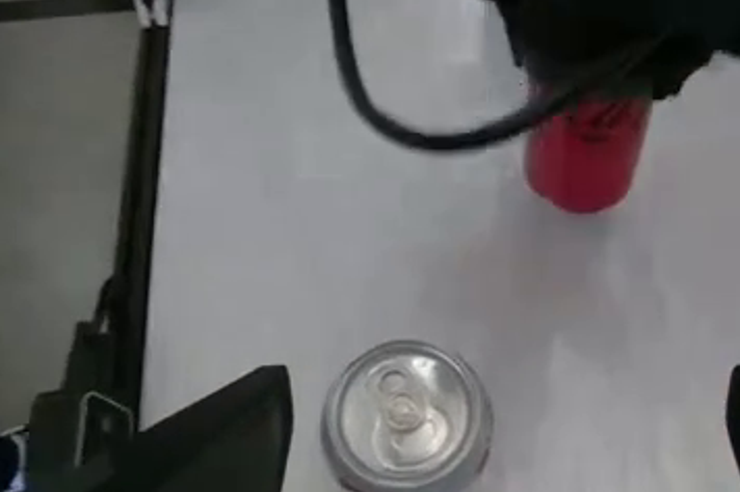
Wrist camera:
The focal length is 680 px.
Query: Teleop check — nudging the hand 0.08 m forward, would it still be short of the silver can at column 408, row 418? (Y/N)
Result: Y
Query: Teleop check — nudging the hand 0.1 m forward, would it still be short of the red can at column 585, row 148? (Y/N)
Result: Y
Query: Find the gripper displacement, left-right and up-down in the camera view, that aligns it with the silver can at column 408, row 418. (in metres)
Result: left 0.027; down 0.072
